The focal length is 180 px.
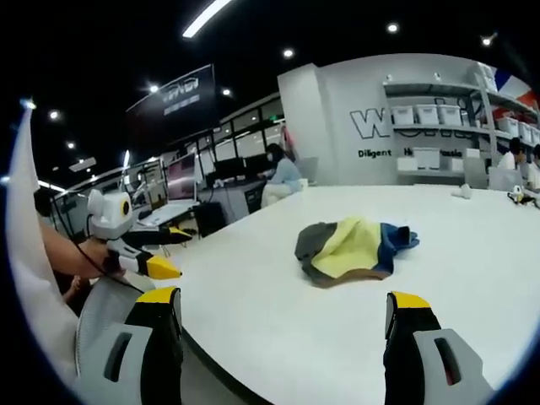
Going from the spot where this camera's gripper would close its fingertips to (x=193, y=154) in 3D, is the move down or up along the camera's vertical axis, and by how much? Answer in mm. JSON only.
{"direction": "up", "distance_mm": 315}

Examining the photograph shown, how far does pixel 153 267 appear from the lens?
0.654ft

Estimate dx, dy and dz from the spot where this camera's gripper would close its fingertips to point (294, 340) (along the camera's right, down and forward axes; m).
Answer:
(0.010, 0.139, 0.088)

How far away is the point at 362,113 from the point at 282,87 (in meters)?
1.432

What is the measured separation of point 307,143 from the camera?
2693 mm

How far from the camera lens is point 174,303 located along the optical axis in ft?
0.264

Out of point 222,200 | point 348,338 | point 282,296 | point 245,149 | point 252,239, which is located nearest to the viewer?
point 348,338

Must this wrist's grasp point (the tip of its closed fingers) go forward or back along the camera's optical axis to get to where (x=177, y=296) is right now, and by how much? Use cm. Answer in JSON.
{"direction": "back", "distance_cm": 3.4}

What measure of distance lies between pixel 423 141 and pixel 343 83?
5.044 feet

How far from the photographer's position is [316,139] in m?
2.591

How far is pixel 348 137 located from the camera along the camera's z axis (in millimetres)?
2503

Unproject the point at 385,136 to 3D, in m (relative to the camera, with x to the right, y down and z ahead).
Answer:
(1.576, -1.115, 2.172)

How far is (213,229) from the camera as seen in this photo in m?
2.746

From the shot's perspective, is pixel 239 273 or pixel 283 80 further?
pixel 283 80

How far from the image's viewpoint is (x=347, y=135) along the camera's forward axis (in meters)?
2.513

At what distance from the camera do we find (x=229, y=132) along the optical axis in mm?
4545

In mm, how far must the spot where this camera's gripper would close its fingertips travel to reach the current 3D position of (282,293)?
228

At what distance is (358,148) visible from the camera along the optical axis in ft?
8.157

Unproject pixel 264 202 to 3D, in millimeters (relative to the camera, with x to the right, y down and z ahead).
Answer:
(-209, -117, 2440)

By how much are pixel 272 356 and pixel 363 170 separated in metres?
2.831

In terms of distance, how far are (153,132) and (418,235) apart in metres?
1.163

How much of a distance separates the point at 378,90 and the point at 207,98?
2617 millimetres

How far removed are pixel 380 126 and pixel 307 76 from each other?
4.665ft

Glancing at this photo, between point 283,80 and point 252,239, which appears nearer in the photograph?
point 252,239

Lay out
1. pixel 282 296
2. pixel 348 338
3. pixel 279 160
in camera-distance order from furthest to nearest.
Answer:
1. pixel 279 160
2. pixel 282 296
3. pixel 348 338

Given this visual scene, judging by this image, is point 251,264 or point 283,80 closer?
point 251,264

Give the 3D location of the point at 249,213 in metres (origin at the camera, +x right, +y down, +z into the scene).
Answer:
(-0.422, 0.033, 2.453)
